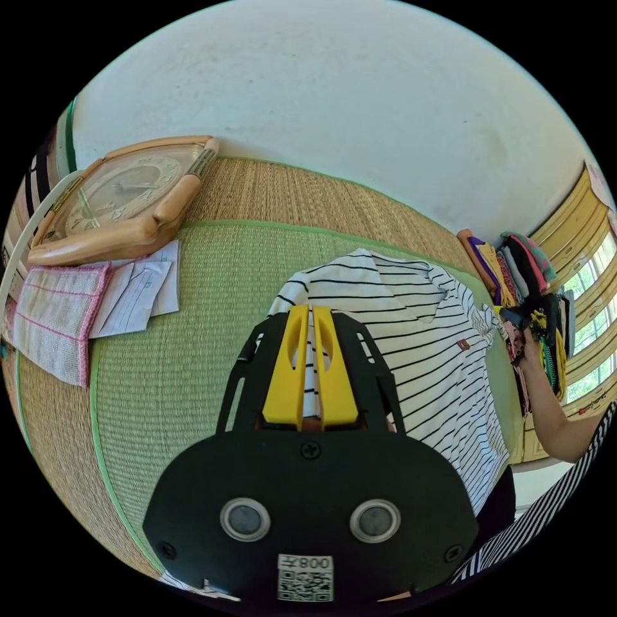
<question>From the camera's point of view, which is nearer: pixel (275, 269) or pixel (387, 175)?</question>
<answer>Pixel (275, 269)</answer>
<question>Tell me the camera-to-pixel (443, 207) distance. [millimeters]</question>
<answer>738 mm</answer>
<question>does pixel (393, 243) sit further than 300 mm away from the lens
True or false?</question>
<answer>True</answer>
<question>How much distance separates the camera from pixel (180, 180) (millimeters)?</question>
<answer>226 mm</answer>
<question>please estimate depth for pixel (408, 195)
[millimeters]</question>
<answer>672 mm</answer>
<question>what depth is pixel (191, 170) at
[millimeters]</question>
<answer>237 mm</answer>
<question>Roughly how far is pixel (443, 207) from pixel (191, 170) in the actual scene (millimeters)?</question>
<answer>1135 mm</answer>
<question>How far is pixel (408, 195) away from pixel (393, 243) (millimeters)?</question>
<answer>434 mm</answer>
